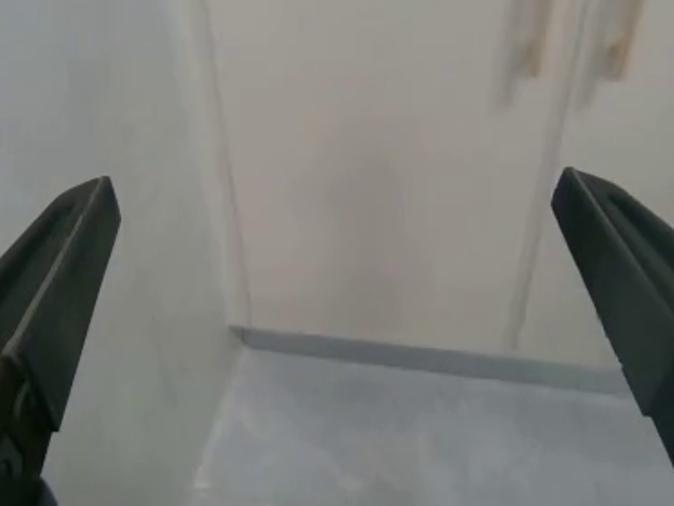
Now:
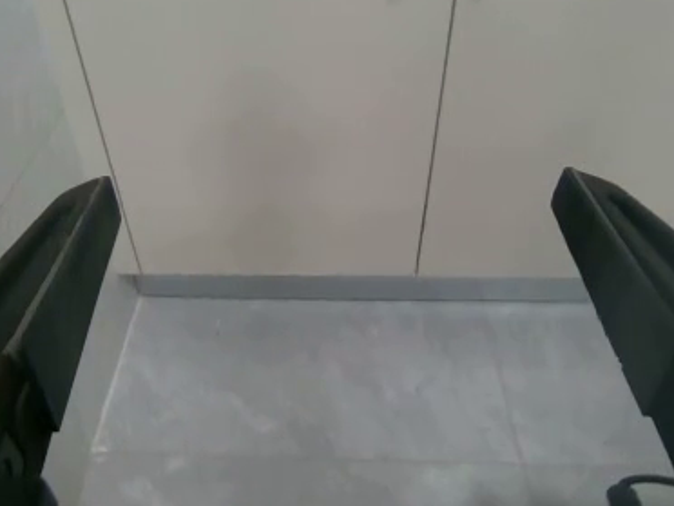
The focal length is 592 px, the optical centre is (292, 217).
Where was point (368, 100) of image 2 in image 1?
[474, 193]
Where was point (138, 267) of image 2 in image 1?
[248, 320]
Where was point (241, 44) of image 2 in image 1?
[362, 138]
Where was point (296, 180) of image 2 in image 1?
[401, 258]
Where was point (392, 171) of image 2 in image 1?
[492, 257]
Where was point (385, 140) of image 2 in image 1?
[487, 229]
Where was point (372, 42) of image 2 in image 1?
[480, 143]
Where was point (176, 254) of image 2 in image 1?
[285, 314]
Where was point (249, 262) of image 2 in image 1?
[350, 327]
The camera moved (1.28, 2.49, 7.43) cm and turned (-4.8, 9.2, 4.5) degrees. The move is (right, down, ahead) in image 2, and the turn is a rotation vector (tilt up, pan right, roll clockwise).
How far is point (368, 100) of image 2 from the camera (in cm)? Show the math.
Same point in image 1: (474, 193)
Lens distortion: small
With the camera's turn undone = (474, 193) rotated by (4.8, -9.2, -4.5) degrees = (371, 134)
Disparity in y = 134 − 100 = 34 px
Pixels from centre = 134 − 217 = -83 px
Depth = (focal length × move down − pixels from centre × move ahead) ÷ disparity = (592 × 2.49 − (-83) × 7.43) ÷ 34 = (1474.08 − (-616.69)) ÷ 34 = 2090.77 ÷ 34 = 61.5 cm
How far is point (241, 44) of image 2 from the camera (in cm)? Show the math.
Same point in image 1: (362, 138)
Lens distortion: small
With the camera's turn undone = (362, 138) rotated by (4.8, -9.2, -4.5) degrees = (259, 86)
Disparity in y = 86 − 44 = 42 px
Pixels from centre = 86 − 217 = -131 px
Depth = (focal length × move down − pixels from centre × move ahead) ÷ disparity = (592 × 2.49 − (-131) × 7.43) ÷ 42 = (1474.08 − (-973.33)) ÷ 42 = 2447.41 ÷ 42 = 58.3 cm
